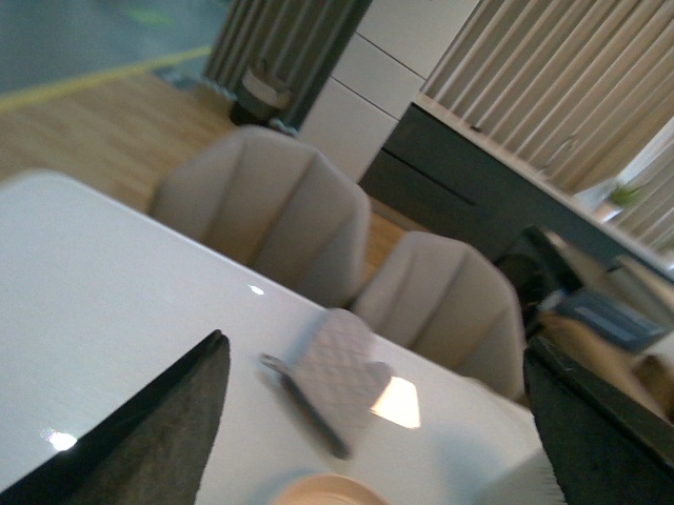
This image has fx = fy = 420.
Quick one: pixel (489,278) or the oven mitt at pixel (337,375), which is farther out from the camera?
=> pixel (489,278)
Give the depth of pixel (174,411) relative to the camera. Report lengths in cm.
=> about 7.2 cm
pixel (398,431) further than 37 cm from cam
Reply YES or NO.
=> YES
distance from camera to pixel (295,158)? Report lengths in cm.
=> about 91.6 cm
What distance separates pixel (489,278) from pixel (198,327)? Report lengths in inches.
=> about 26.3 in
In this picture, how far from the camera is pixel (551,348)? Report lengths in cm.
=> about 9.3 cm
